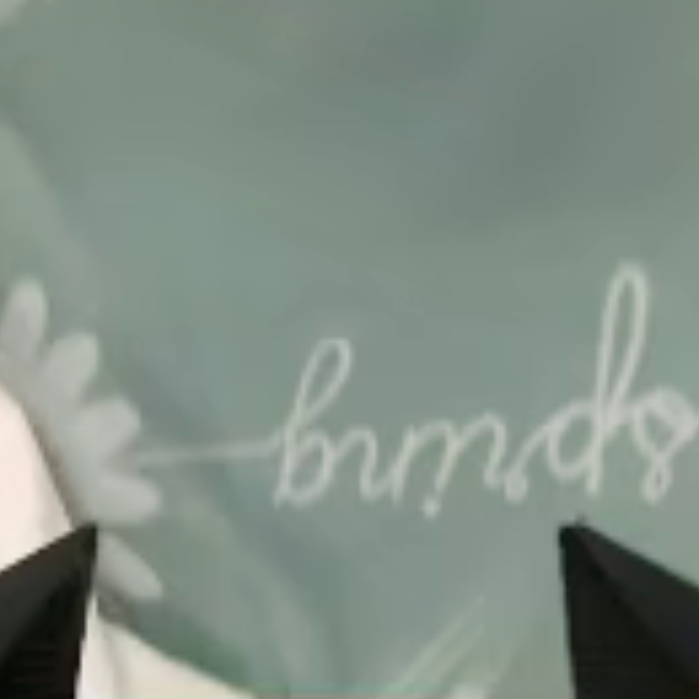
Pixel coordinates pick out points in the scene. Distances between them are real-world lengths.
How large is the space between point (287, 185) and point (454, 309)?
46mm

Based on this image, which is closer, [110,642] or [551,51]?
[551,51]

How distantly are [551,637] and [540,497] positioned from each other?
0.103 feet

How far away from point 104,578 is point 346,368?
0.102 meters

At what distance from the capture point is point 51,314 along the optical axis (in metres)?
0.308

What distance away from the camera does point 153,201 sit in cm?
28.3

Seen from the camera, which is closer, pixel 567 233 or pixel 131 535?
pixel 567 233

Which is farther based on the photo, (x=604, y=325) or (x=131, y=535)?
(x=131, y=535)

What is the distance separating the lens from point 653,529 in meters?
0.243

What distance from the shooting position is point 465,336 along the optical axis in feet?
0.828

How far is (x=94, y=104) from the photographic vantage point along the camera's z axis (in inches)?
11.15

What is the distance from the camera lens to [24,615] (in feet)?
0.519

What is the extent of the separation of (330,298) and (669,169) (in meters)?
0.078

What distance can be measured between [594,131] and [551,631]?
0.105 metres

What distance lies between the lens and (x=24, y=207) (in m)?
0.302

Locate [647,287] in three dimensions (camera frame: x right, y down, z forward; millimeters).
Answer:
(55, -12, 230)

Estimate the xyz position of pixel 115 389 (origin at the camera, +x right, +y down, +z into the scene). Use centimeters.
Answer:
(-5.8, 1.0, 30.4)

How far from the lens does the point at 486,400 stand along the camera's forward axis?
25.4 cm

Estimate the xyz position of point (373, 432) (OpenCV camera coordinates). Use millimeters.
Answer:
(5, 18, 270)

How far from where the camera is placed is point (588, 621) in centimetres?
18.4

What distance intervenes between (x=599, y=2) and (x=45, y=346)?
164 millimetres
